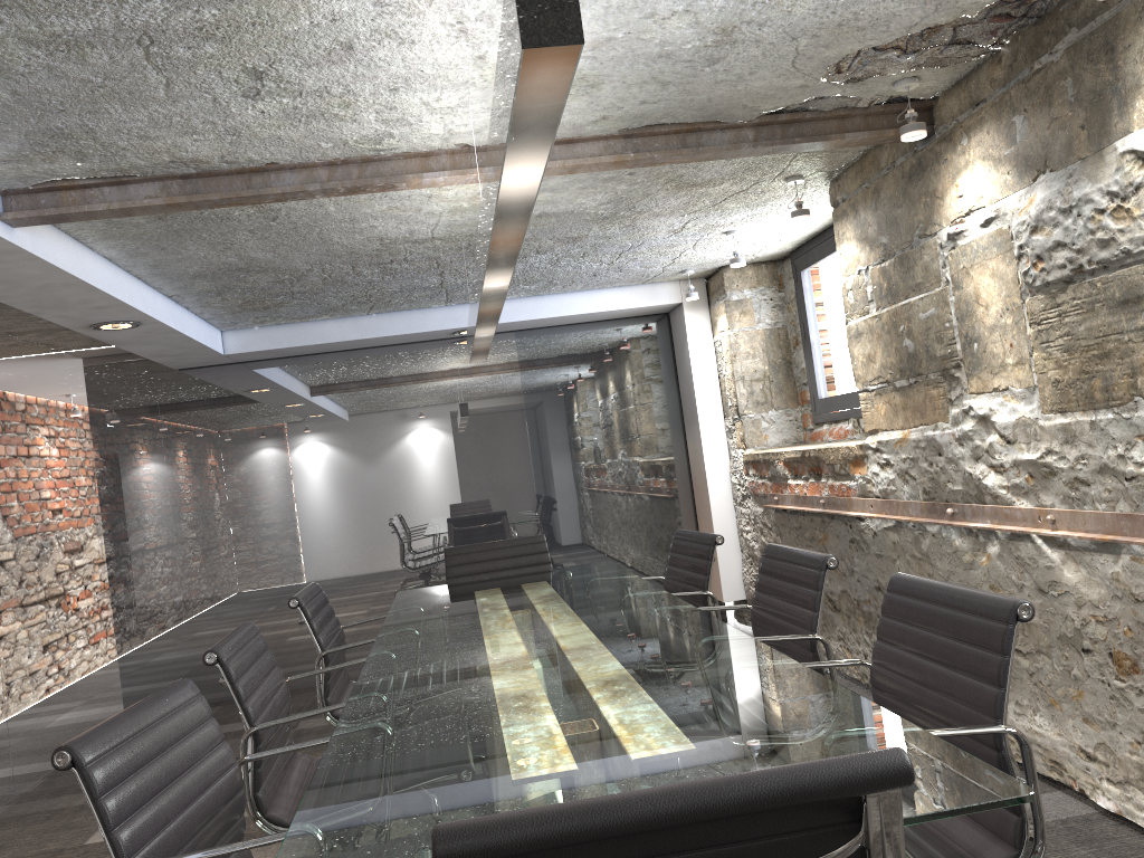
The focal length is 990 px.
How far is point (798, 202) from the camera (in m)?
3.897
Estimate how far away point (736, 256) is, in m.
4.763
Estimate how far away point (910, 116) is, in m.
2.936
